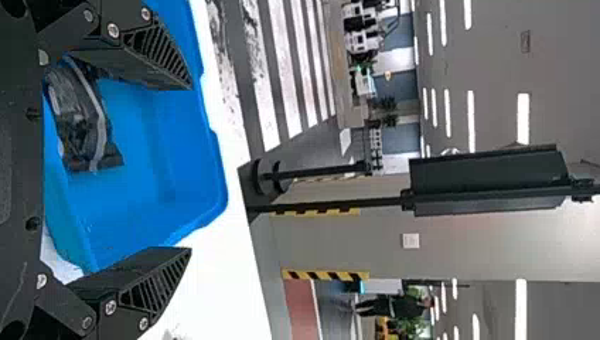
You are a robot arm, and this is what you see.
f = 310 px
Camera distance of the surface at <477, 102>? Report lengths in feet. 18.1
Report the point-to-point distance between the surface at <477, 102> and the surface at <306, 309>. Report lengths in feet. 15.6
Do you think the surface at <246, 204> or the surface at <411, 128> is closer to the camera? surface at <246, 204>
